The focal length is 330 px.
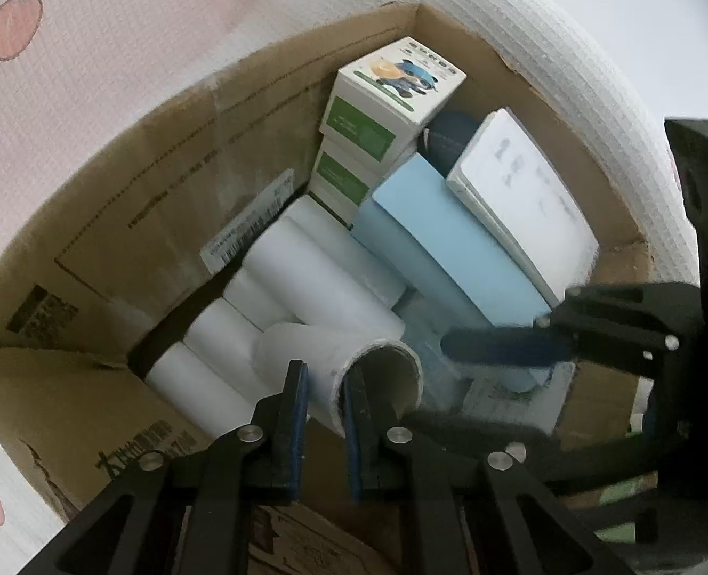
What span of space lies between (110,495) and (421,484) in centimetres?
7.0

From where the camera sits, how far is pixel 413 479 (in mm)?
62

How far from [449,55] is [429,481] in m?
0.25

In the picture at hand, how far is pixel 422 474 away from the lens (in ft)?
0.21

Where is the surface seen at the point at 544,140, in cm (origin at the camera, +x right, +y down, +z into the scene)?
(14.2, -10.7, 19.4)

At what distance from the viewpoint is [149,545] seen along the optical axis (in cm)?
3.9

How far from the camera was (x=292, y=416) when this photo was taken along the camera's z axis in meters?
0.09

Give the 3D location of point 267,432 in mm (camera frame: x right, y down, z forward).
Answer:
(-23, 39, 79)

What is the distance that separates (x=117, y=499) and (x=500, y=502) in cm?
8.2

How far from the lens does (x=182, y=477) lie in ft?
0.20

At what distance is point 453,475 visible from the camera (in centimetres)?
6.5

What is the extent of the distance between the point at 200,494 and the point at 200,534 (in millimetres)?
11

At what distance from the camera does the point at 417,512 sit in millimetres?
53

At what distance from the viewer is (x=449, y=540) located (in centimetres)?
4.5

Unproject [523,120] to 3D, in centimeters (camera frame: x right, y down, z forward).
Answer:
(12.5, -12.1, 19.2)

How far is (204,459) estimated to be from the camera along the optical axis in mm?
67

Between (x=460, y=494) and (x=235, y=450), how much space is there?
55 millimetres
